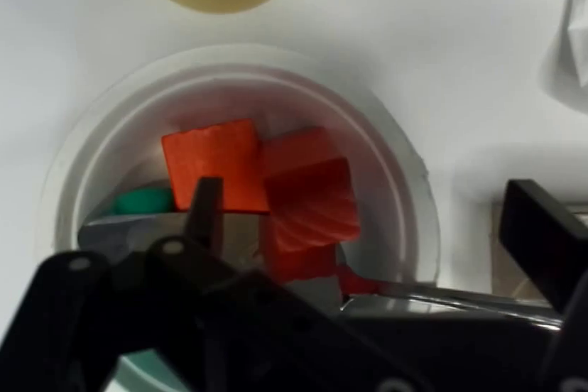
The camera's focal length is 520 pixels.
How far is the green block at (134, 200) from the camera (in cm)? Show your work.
Physical span ~ 2.6 cm
Edge pixels: (113, 201), (173, 199)
Span in pixels = sqrt((173 - 113)**2 + (201 - 199)**2) = 60 px
Depth = focal length * physical span / span in pixels = 520 * 2.6 / 60 = 22.5 cm
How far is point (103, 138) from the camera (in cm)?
21.2
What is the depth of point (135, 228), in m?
0.210
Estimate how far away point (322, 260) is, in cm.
20.6
